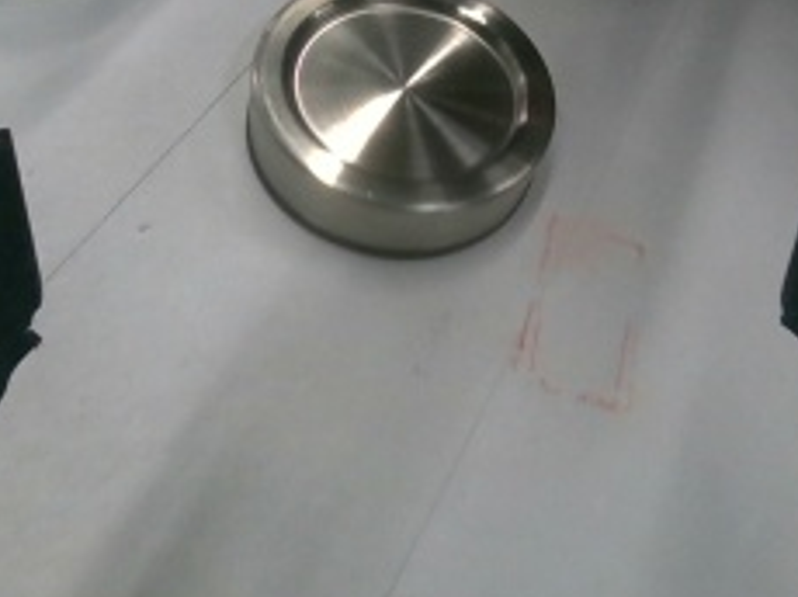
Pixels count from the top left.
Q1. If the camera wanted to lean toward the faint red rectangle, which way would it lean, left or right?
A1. right

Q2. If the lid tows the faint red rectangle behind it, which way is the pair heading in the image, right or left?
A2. left

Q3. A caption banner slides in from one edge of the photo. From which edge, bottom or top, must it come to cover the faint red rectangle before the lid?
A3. bottom

